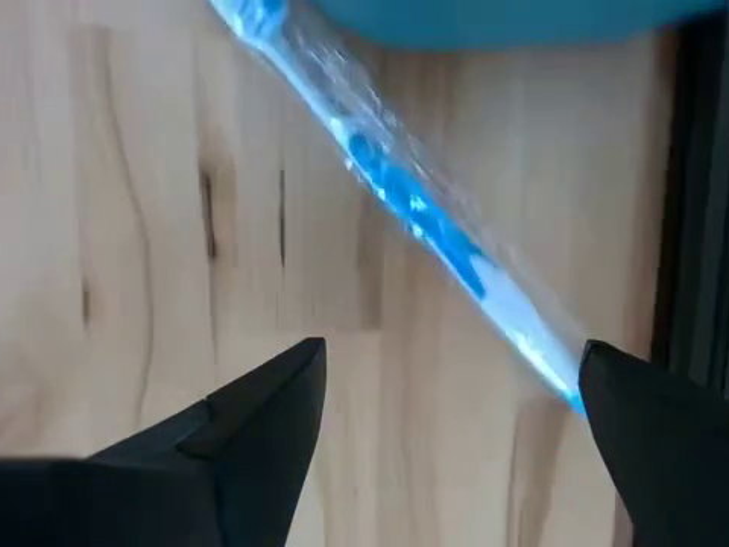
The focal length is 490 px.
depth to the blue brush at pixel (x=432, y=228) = 15.3 cm
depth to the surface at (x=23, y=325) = 15.0 cm
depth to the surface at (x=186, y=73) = 14.4 cm
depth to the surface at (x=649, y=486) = 7.7 cm
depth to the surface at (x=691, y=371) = 15.3 cm
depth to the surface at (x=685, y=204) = 15.1 cm
